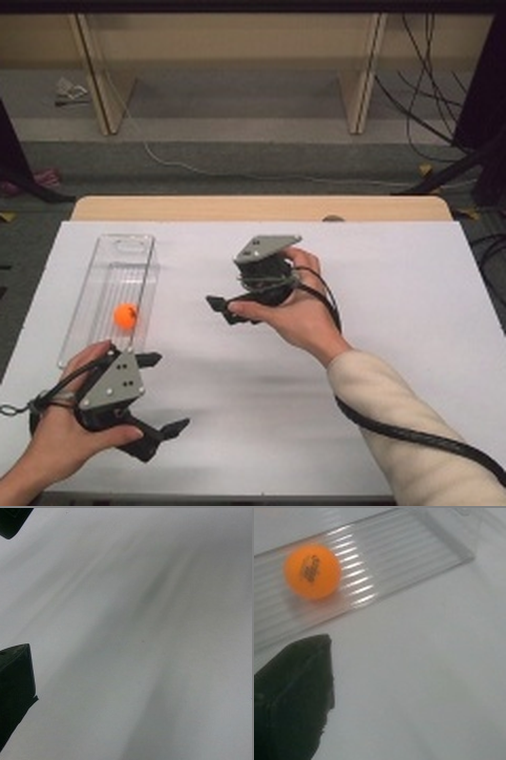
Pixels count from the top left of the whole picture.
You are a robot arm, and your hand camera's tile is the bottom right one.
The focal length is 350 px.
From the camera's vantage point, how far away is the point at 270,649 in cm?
25.1

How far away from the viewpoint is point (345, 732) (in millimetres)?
208

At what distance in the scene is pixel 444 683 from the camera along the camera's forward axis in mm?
222

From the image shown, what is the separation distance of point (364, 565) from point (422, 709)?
4.29 inches

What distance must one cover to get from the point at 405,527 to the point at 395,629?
7.2 cm

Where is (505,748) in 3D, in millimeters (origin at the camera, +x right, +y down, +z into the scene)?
(72, 66, 191)

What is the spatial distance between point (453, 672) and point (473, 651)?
0.074 feet

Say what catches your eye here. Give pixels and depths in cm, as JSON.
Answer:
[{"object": "ball", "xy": [313, 573], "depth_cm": 24.9}]

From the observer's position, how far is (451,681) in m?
0.222

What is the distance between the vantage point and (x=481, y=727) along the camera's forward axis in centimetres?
20.1

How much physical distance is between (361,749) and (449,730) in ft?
0.173

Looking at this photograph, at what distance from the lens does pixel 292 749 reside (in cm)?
7.4

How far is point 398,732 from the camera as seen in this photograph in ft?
0.671

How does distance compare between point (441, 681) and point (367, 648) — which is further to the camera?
point (367, 648)

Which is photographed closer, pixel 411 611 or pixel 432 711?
pixel 432 711

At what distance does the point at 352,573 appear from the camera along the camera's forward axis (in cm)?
25.2

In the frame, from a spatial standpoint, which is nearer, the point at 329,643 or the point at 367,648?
the point at 329,643

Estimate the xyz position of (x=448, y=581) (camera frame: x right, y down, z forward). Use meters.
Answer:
(0.057, -0.043, 0.279)
